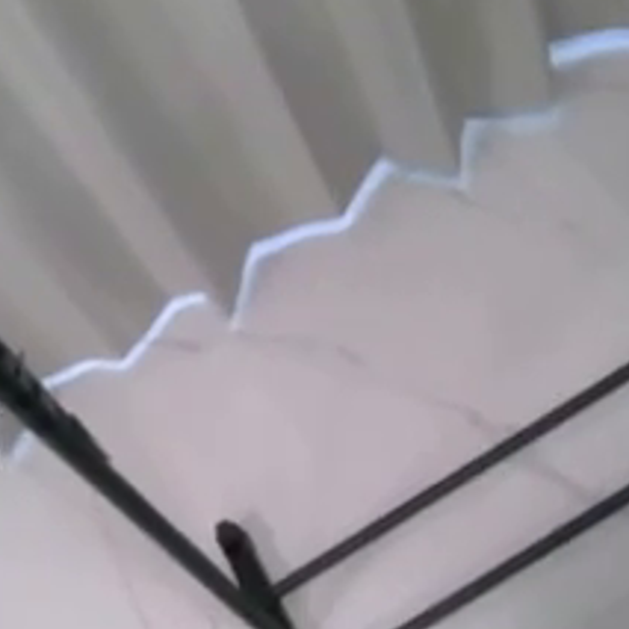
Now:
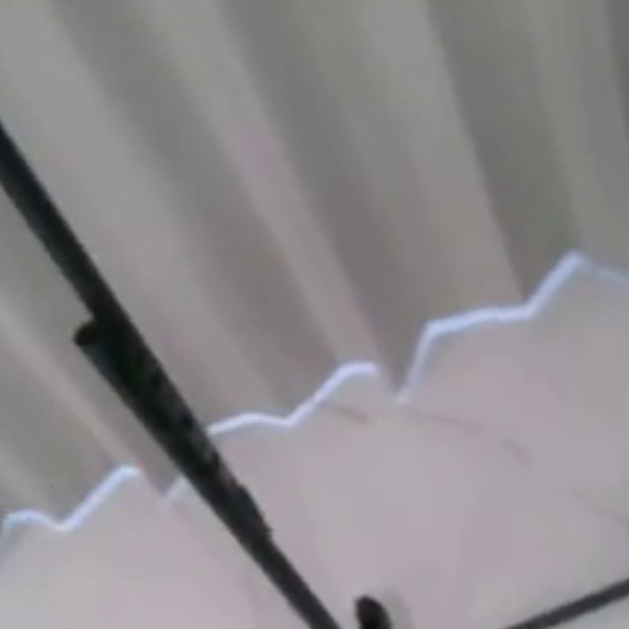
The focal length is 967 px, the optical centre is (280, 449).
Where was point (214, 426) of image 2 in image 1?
[49, 378]
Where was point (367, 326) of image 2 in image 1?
[191, 256]
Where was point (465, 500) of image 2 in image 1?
[308, 413]
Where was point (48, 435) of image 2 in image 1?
out of view
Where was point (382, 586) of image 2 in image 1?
[239, 508]
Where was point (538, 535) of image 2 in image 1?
[383, 436]
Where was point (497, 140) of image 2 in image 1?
[289, 51]
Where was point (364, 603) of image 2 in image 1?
[224, 528]
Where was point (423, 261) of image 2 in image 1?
[236, 183]
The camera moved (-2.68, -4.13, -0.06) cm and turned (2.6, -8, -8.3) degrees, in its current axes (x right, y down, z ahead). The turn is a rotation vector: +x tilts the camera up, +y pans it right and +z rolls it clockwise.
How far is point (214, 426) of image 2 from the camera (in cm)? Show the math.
Match in image 1: (49, 378)
Lens distortion: small
Corrected for the turn = (49, 378) rotated by (-2.6, 8, 8.3) degrees = (197, 401)
Parallax in y = 401 - 426 = -25 px
Pixels from centre = 401 - 449 = -48 px
Depth = (focal length * move down - pixels from centre * move ahead) / parallax = (967 * (-4.13) - (-48) * (-0.06)) / (-25) = (-3993.71 - 2.88) / (-25) = -3996.59 / (-25) = 159.9 cm
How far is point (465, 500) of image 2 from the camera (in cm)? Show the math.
Match in image 1: (308, 413)
Lens distortion: small
Corrected for the turn = (308, 413) rotated by (-2.6, 8, 8.3) degrees = (446, 471)
Parallax in y = 471 - 500 = -29 px
Pixels from centre = 471 - 449 = 22 px
Depth = (focal length * move down - pixels from centre * move ahead) / parallax = (967 * (-4.13) - 22 * (-0.06)) / (-29) = (-3993.71 - (-1.32)) / (-29) = -3992.39 / (-29) = 137.7 cm
